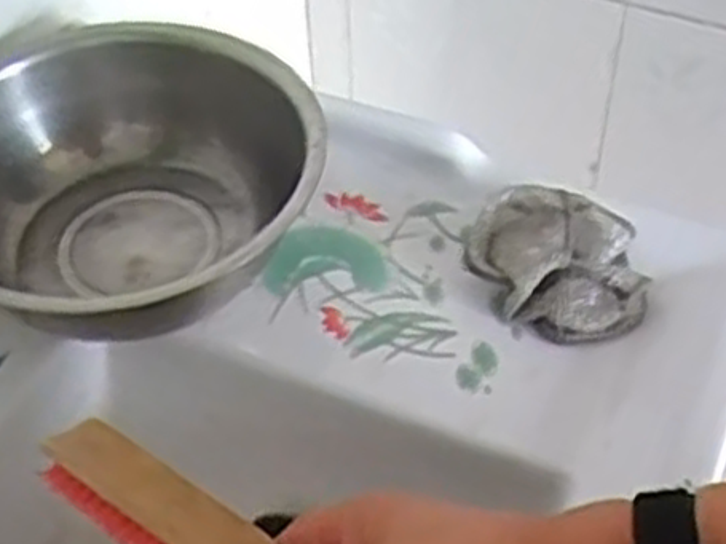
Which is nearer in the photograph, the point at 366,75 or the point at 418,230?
the point at 418,230

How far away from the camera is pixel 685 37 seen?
34.85 inches

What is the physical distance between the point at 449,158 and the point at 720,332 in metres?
0.184

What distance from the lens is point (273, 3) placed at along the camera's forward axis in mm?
1045

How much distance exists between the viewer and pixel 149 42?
0.639 m

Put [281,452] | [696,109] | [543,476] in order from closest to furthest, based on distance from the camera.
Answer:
[543,476]
[281,452]
[696,109]

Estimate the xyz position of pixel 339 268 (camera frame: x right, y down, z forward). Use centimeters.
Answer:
(-1.3, -0.2, 63.5)

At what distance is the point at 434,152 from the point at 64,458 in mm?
296

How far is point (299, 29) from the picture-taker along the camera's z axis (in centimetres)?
105.6

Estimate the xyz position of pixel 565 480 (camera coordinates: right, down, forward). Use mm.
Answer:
(100, 103, 548)

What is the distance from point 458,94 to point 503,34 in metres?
0.090

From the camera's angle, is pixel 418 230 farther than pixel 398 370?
Yes

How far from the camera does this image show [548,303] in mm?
602

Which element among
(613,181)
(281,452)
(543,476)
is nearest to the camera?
(543,476)

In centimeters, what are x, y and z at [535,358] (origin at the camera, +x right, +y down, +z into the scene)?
(9.2, 4.6, 59.5)

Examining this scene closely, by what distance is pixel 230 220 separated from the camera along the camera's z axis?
673mm

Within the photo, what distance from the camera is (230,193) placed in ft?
2.212

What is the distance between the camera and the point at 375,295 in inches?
24.39

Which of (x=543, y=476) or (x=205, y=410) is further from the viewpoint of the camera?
(x=205, y=410)

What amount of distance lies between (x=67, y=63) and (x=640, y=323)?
1.131ft

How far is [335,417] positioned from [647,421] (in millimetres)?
177

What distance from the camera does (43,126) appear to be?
0.632 m

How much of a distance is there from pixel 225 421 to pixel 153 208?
14.1cm
